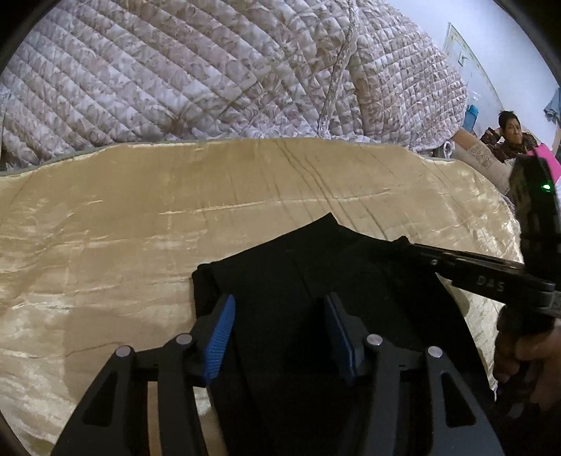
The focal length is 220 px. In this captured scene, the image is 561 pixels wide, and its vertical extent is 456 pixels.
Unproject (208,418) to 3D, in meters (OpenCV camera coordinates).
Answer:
(-0.039, 0.099, 0.085)

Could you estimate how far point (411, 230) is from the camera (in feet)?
0.761

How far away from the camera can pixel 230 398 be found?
90 millimetres

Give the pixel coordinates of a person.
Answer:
(512, 135)

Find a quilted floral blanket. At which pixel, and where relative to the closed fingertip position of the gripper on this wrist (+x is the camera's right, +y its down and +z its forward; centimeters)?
[210, 70], offset (-11.0, -31.7, 13.2)

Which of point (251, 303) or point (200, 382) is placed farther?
point (251, 303)

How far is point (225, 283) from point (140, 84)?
14.68 inches

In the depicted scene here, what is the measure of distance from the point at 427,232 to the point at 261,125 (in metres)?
0.350

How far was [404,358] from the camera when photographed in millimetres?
62

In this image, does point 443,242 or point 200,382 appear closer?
point 200,382

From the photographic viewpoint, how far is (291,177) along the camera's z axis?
26.2cm

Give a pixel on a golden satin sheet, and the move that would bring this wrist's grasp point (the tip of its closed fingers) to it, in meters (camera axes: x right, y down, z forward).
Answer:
(140, 218), offset (-0.131, -0.056, 0.046)

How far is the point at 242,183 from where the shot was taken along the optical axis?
0.781 feet

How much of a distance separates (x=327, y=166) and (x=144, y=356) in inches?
12.06

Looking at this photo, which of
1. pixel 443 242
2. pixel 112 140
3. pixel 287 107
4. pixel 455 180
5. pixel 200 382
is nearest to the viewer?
pixel 200 382

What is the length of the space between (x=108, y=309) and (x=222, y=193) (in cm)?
16.0

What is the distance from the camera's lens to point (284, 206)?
221mm

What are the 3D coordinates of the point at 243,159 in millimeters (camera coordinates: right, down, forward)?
(-45, -112, 278)

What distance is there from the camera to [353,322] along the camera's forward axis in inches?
3.40

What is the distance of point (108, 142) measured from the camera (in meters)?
0.267
